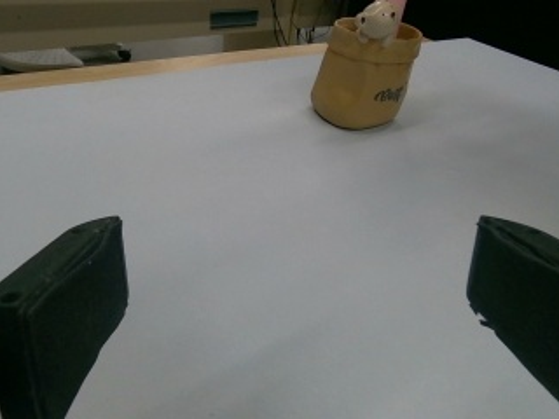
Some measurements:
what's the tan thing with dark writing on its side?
it looks like a small pot or bag-shaped holder with a rolled rim.
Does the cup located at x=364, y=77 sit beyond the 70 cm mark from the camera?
nope
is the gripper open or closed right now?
the gripper is open, with its two jaws spread well apart.
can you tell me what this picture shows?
two dark gripper jaws are over a white tabletop, with a tan bag-shaped holder with a little animal figure at its rim near the far edge.
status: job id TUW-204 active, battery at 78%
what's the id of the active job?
it's TUW-204
